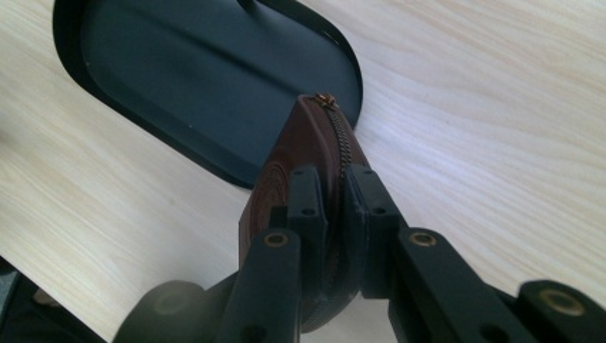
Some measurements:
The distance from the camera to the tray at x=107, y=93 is 11.8 inches.
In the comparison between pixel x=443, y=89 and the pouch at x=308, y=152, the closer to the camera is the pouch at x=308, y=152.
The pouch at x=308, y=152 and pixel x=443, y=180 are 6.8 inches apart.
